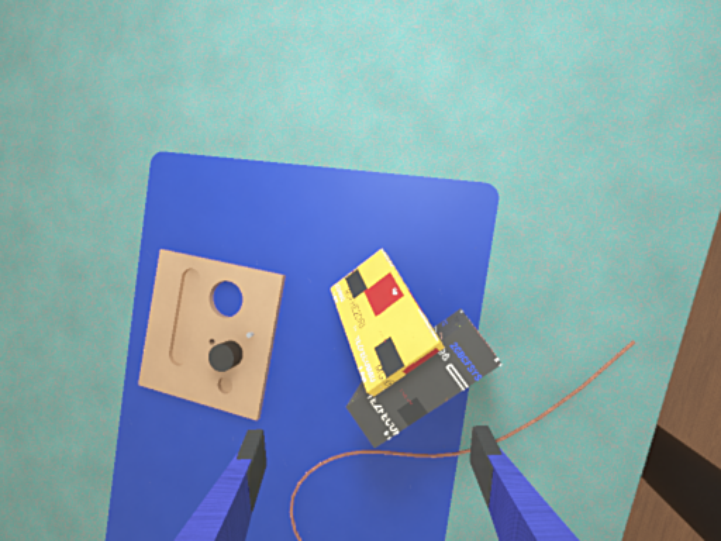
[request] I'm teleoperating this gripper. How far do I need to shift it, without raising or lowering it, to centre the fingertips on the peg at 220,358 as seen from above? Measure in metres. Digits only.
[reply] 0.205
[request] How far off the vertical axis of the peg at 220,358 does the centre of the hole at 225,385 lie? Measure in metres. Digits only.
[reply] 0.039
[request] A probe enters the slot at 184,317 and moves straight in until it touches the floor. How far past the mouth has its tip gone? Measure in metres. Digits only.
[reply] 0.006
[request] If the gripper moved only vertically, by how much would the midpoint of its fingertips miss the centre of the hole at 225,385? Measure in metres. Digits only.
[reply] 0.220
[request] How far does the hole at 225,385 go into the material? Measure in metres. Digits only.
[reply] 0.006
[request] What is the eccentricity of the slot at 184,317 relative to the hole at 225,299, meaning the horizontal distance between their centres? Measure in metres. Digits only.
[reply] 0.059
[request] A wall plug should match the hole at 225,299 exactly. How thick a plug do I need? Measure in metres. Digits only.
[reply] 0.043
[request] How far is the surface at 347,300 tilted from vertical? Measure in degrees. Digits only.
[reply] 45
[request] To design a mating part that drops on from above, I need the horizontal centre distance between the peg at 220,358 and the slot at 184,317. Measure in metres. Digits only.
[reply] 0.073
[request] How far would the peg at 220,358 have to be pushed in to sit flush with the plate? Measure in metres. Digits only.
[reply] 0.020
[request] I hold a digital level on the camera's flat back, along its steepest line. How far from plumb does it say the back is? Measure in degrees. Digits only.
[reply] 79
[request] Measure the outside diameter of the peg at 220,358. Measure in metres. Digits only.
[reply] 0.031
